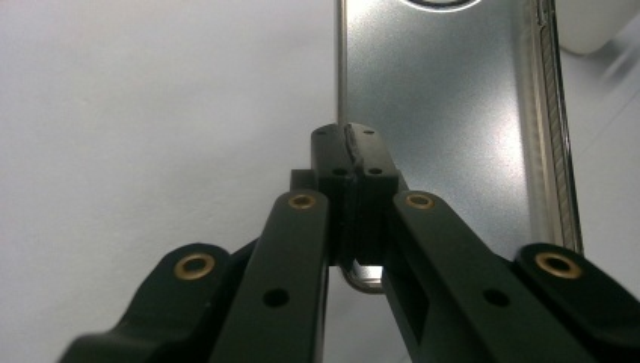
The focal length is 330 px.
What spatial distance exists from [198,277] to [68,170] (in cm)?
18.2

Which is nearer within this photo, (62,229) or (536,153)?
(536,153)

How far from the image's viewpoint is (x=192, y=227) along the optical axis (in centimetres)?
18.0

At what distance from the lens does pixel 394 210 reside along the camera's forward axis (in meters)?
0.079

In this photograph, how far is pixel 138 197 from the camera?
18.6cm

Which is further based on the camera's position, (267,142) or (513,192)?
(267,142)

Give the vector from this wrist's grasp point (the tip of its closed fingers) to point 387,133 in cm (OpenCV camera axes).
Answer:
(2.6, -1.7, 4.2)

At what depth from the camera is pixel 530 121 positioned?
156 millimetres

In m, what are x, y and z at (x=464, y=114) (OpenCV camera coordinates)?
(0.069, -0.032, 0.157)

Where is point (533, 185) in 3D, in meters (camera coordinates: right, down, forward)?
(0.095, 0.002, 0.145)

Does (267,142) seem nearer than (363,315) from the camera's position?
No

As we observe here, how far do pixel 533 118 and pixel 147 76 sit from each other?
0.821 feet

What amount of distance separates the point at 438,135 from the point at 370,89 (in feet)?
0.126

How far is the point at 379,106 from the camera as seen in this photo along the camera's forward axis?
155 millimetres

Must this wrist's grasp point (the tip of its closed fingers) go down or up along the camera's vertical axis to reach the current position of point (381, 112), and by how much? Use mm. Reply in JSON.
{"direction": "up", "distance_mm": 28}

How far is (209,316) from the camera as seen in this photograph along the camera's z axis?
0.053 m

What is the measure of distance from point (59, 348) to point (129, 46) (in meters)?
0.217

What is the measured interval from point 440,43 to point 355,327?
150 mm

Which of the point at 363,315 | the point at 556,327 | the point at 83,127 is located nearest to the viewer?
the point at 556,327

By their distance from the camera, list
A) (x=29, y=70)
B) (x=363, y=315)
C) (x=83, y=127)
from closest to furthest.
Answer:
(x=363, y=315)
(x=83, y=127)
(x=29, y=70)

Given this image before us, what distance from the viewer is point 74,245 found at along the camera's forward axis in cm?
16.7

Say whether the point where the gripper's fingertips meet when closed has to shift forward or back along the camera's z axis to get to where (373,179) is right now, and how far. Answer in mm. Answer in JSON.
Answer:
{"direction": "back", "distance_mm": 23}

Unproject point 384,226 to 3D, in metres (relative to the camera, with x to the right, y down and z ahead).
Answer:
(0.017, 0.012, 0.086)

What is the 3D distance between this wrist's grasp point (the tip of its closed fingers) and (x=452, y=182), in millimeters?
65

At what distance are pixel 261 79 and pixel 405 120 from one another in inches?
5.54

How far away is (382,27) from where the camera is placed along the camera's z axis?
169mm

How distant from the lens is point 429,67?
0.537 ft
